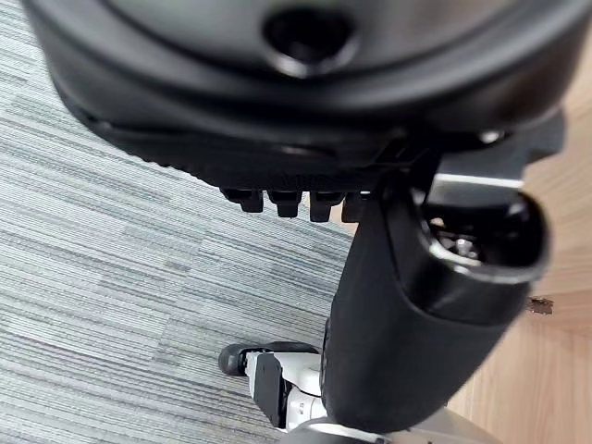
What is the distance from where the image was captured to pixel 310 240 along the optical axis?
2.095 feet

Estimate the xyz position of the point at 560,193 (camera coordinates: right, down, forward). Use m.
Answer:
(0.257, -0.044, 0.280)

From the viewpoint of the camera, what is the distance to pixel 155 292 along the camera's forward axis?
0.550m

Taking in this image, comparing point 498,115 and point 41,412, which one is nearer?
point 498,115

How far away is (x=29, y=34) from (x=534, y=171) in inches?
40.29

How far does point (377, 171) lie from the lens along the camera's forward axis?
0.066m

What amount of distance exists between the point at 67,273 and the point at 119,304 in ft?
0.376

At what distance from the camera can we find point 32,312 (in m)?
0.501

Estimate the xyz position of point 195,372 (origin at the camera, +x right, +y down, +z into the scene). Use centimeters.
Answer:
(-21.7, 26.3, 53.3)

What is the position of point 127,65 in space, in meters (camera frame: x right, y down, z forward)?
(-0.026, -0.025, 0.040)

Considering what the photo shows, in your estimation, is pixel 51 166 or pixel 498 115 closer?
pixel 498 115

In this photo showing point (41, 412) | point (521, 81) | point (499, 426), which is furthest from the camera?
point (499, 426)

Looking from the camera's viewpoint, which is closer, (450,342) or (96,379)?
(450,342)

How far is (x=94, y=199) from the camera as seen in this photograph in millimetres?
566

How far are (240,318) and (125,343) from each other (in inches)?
8.44

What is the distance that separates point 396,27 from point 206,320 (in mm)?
598

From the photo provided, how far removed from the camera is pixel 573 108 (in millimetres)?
209

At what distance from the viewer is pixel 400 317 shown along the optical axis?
2.13 inches

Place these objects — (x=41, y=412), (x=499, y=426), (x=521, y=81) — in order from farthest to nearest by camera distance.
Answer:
(x=499, y=426) → (x=41, y=412) → (x=521, y=81)

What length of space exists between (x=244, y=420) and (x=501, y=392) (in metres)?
0.528

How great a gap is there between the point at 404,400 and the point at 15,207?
0.763 metres

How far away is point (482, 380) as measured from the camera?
0.571 m

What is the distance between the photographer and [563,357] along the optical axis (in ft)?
2.016
